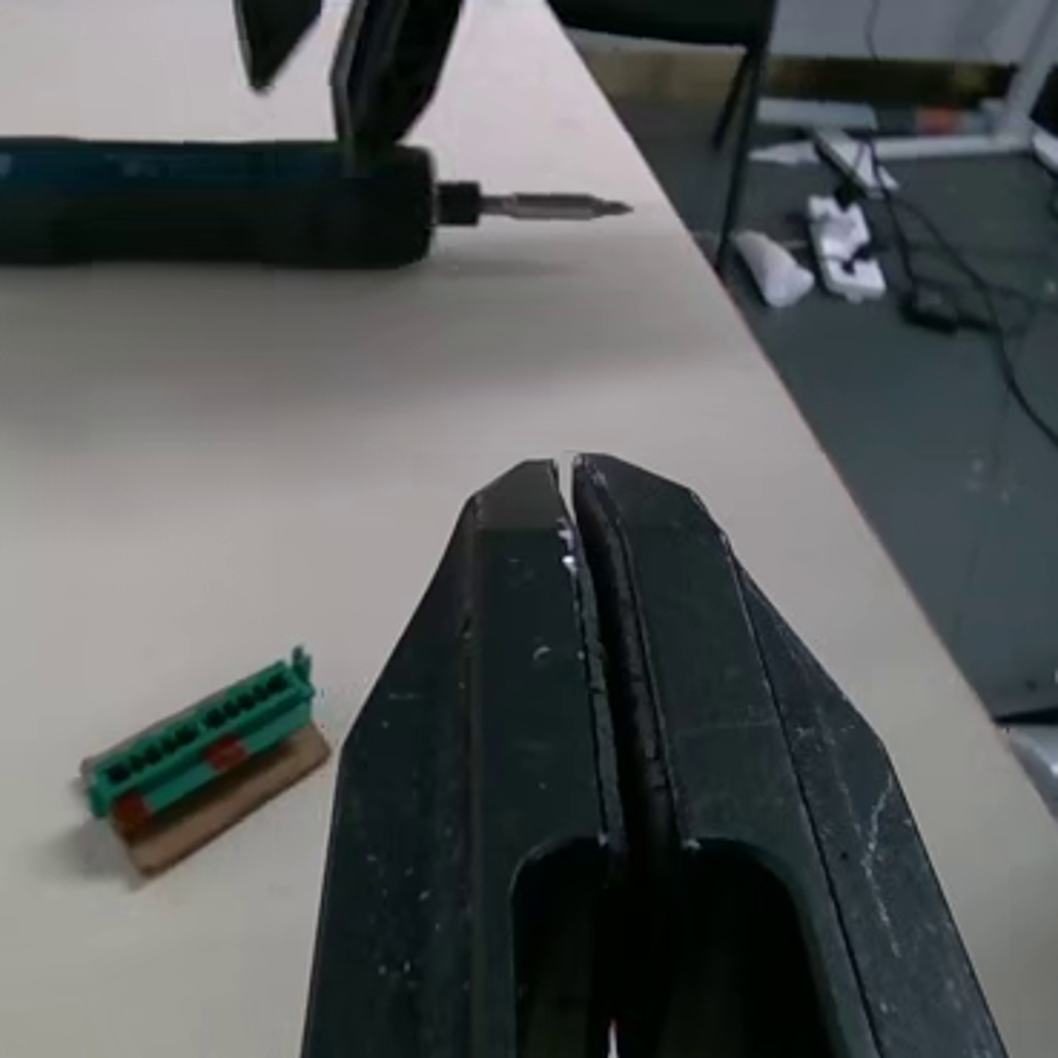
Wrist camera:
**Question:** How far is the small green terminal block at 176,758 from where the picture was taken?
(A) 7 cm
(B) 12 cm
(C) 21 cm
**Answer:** C

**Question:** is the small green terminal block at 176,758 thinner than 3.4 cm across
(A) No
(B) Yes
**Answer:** B

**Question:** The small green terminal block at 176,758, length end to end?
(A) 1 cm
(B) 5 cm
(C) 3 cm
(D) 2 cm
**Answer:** B

